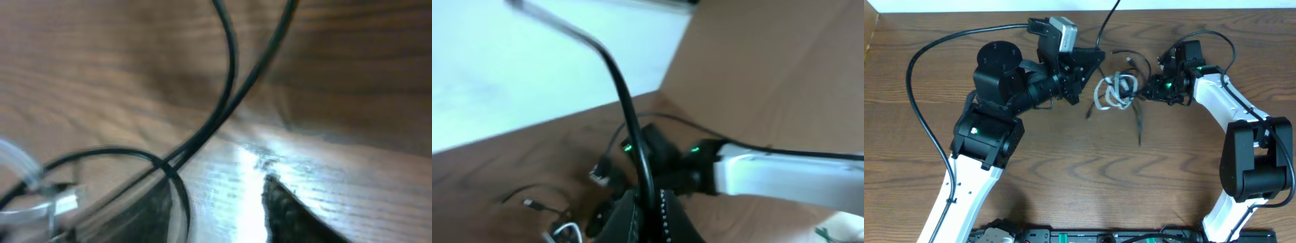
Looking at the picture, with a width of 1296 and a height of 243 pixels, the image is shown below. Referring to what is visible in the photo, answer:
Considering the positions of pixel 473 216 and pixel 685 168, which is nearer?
pixel 685 168

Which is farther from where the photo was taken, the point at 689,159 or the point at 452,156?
the point at 452,156

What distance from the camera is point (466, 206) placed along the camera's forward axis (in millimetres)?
434

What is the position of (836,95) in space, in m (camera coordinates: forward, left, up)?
(0.694, -0.579, 0.082)

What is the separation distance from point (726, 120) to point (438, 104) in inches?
34.09

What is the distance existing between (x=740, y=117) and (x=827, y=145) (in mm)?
287

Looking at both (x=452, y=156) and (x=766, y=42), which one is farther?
(x=766, y=42)

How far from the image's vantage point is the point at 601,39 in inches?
24.87

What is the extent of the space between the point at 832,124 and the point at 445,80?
3.279ft

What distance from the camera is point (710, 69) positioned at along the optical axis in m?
0.912

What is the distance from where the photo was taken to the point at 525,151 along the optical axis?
0.573 meters

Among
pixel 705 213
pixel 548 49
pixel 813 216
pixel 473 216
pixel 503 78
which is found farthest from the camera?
pixel 813 216

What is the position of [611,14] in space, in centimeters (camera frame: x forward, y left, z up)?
(60.3, 9.4, 28.0)

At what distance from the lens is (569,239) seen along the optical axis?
0.456 meters

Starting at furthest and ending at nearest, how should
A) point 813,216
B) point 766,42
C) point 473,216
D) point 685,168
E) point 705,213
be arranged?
point 813,216
point 766,42
point 705,213
point 473,216
point 685,168

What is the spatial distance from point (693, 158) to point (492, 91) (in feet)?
1.451

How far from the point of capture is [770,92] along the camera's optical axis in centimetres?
80.3

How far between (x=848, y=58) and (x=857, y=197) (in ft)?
2.016

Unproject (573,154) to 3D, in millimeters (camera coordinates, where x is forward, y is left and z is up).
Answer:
(624, 202, -89)

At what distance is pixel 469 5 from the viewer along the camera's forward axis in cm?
37.0

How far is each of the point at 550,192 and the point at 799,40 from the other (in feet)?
2.725

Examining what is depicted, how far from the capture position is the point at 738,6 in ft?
2.593

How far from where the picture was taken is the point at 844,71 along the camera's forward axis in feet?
2.193
